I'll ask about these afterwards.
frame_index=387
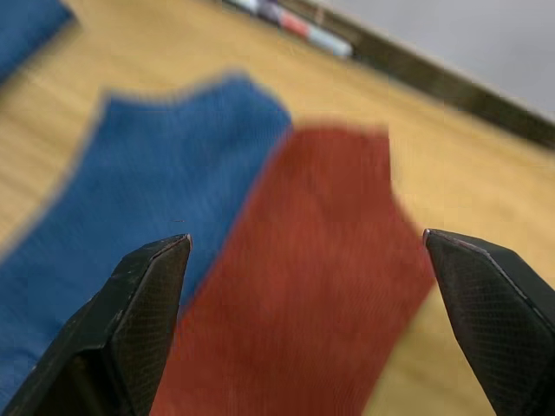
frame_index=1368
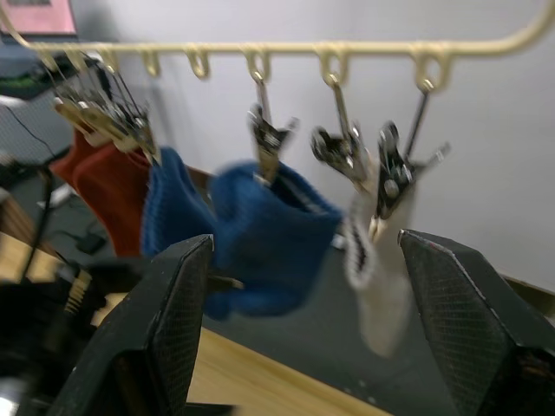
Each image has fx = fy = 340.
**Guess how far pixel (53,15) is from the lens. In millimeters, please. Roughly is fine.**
1062 mm

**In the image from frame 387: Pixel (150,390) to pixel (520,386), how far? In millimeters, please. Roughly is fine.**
74 mm

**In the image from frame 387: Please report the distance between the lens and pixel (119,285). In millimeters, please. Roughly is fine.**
69 mm

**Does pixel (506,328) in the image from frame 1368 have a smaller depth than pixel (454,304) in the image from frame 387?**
yes

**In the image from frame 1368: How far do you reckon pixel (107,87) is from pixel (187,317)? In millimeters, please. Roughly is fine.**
1092 mm

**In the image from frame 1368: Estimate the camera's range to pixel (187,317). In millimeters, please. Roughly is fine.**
78 mm

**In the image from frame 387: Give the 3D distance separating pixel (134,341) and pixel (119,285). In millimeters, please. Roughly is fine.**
12 mm

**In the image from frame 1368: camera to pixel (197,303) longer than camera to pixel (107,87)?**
no

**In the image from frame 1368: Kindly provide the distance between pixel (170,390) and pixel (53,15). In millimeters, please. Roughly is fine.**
1375 mm

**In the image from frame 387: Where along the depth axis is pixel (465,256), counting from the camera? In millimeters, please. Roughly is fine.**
83 mm

